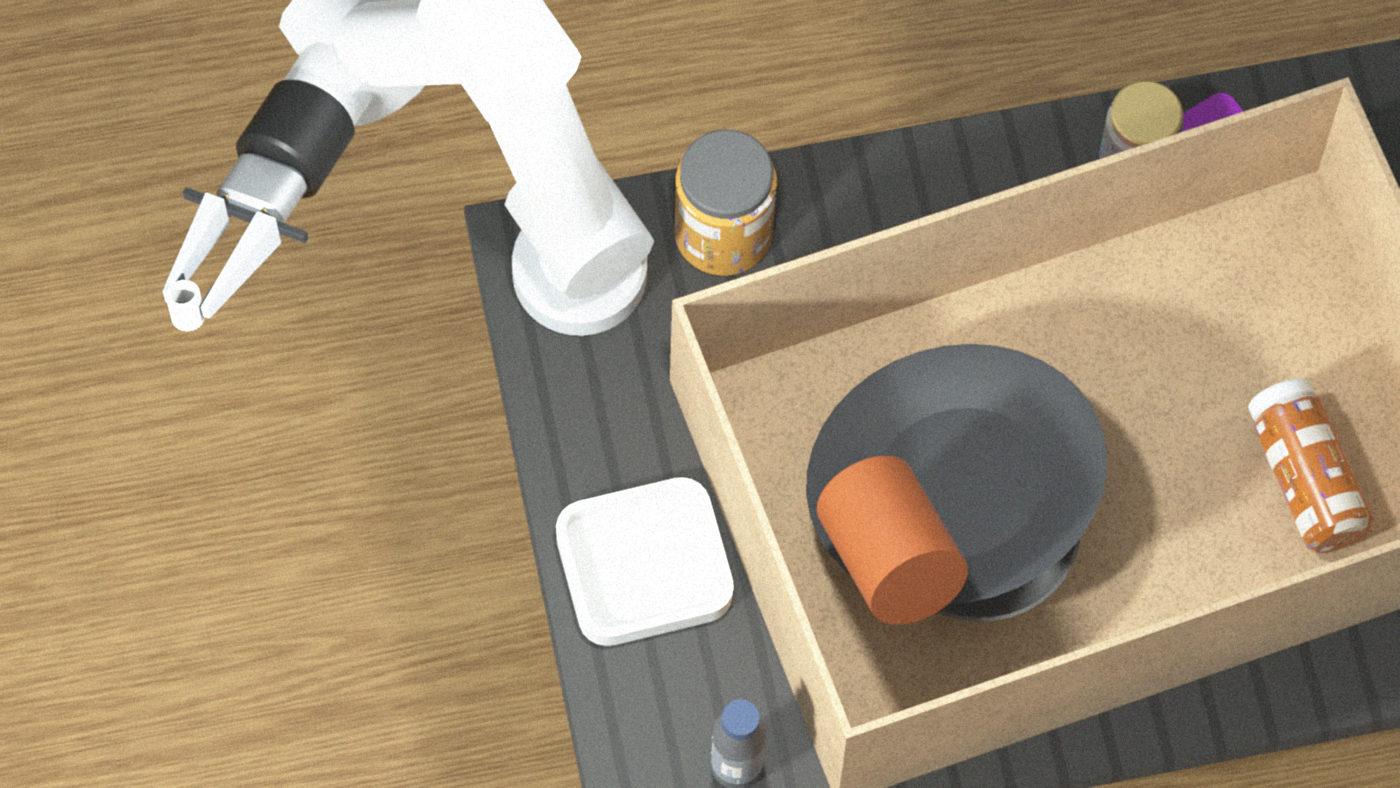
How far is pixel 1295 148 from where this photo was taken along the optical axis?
4322 mm

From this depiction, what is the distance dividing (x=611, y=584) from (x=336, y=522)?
72.2 cm

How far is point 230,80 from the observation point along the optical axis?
5076mm

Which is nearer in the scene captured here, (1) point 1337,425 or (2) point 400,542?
(1) point 1337,425

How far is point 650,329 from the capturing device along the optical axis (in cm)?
432.4

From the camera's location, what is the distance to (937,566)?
13.239ft

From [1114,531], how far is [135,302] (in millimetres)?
1174

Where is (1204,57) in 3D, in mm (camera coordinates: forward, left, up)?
(5104, -507, 338)

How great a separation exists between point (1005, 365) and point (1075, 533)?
17.9cm

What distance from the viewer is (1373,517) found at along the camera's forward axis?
13.998 feet

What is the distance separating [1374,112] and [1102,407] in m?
0.372

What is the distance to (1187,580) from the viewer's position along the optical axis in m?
4.242

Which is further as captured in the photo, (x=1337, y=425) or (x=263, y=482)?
(x=263, y=482)

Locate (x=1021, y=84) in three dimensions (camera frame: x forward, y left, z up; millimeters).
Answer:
(5089, -322, 310)

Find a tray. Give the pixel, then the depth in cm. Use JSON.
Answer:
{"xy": [644, 561], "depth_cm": 424.0}

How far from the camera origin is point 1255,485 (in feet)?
14.028

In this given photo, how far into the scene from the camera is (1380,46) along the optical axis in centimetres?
443.8

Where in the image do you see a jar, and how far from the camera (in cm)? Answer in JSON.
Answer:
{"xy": [725, 202], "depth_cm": 423.0}
